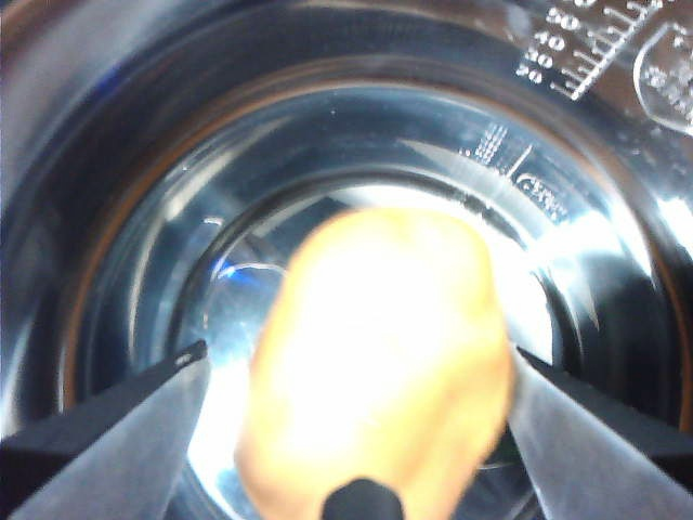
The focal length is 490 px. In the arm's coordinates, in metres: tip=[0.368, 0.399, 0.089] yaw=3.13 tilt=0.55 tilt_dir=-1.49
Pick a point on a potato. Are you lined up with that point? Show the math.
Potato: at (379, 369)
Spot straight below the gripper: (354, 352)
Error right in the image ≈ 0.006 m
Error up in the image ≈ -0.003 m
Image right, in the arm's axes = (cos(yaw), sin(yaw)) = (cos(3.13), sin(3.13)) = (-1.000, 0.012)
Image up, in the arm's axes = (-sin(yaw), cos(yaw)) = (-0.012, -1.000)
Move = error right * image right + error up * image up = 0.006 * (-1.000, 0.012) + (-0.003) * (-0.012, -1.000) = (-0.006, 0.003) m
Target = tip + move = (0.368, 0.399) + (-0.006, 0.003) = (0.362, 0.402) m
Distance to move = sqrt((-0.006)^2 + 0.003^2) = 0.007 m
Lined up (within 0.02 m)? 0.007 < 0.02, so yes
